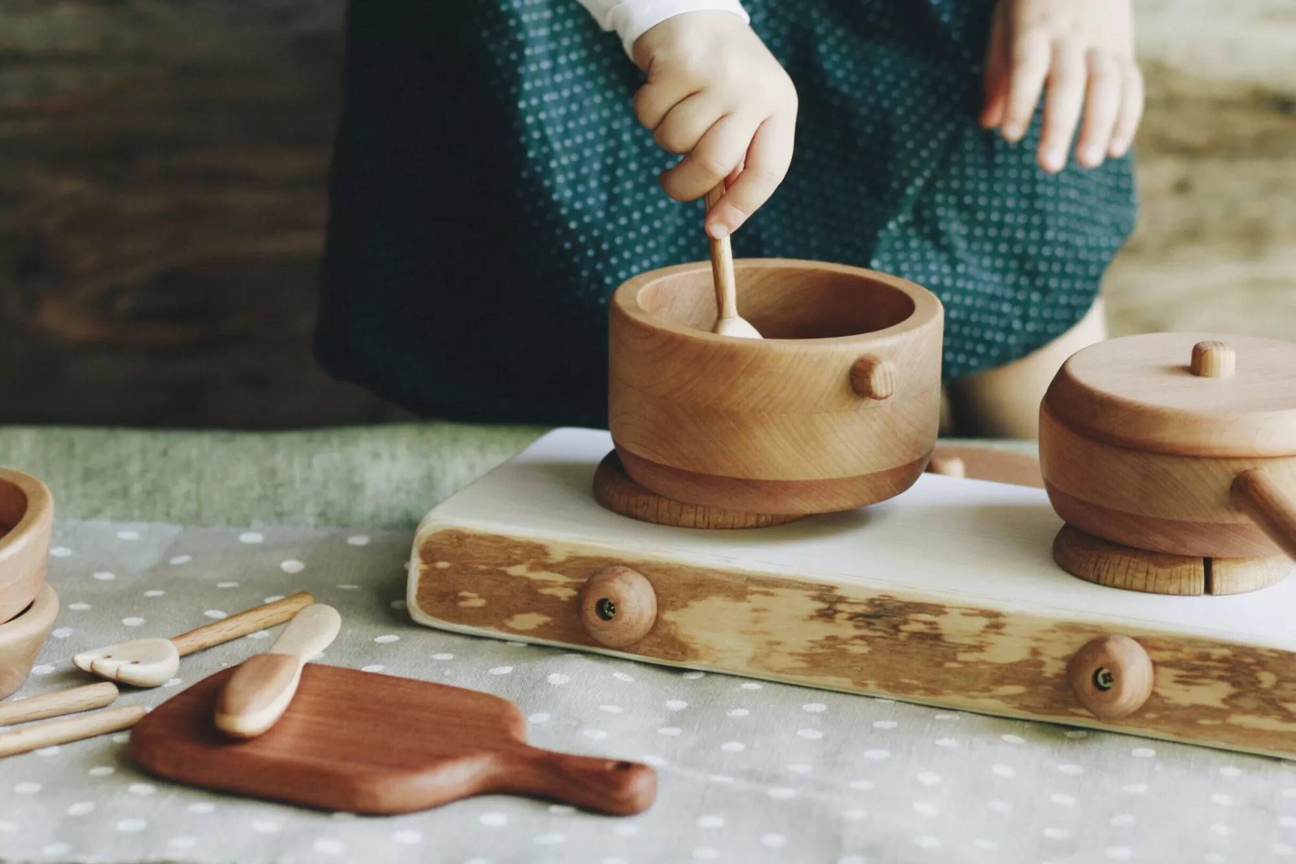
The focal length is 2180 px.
- camera-to-wooden spoon at (173, 648) distance: 720 mm
